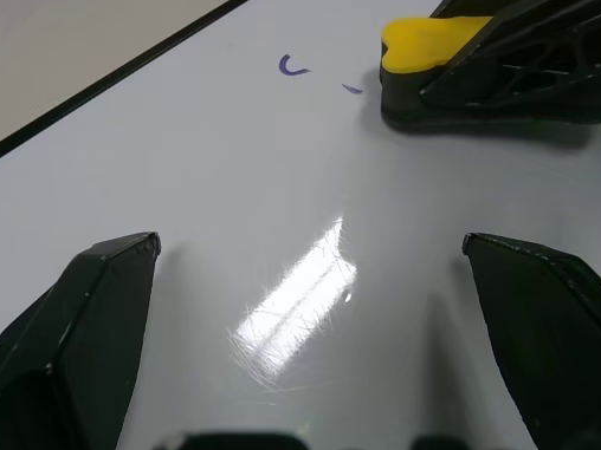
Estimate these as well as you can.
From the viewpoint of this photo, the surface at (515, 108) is 13 cm away.
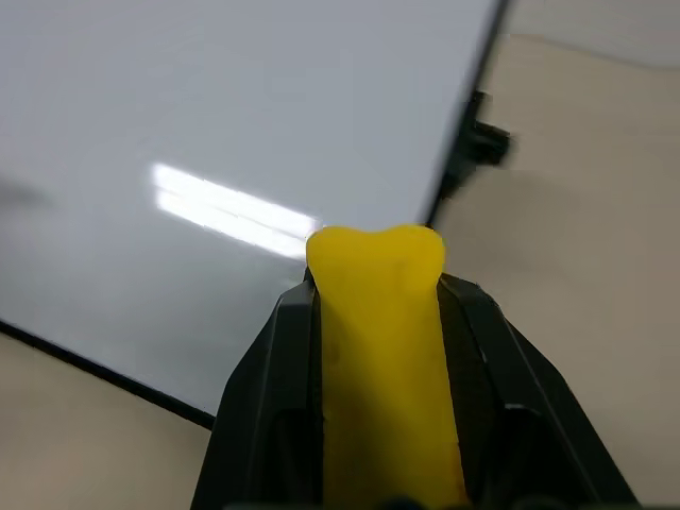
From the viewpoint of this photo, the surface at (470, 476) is 7 cm away.
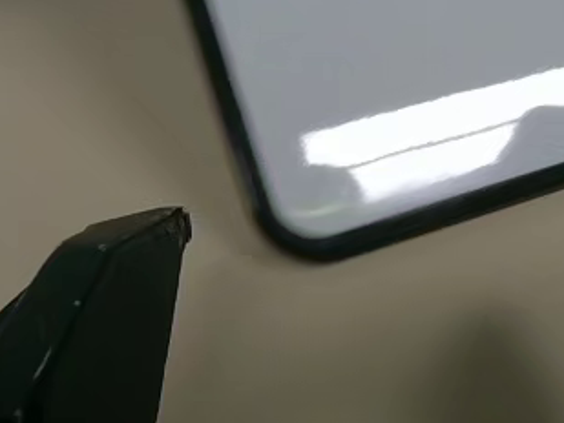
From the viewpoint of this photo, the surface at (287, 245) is 13 cm away.
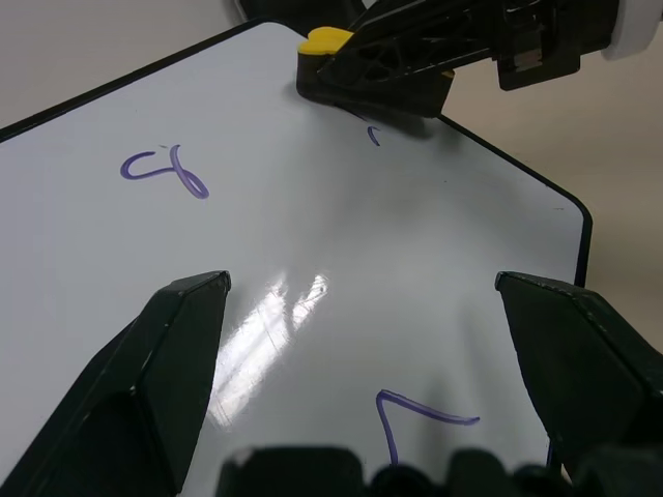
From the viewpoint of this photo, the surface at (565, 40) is 14 cm away.
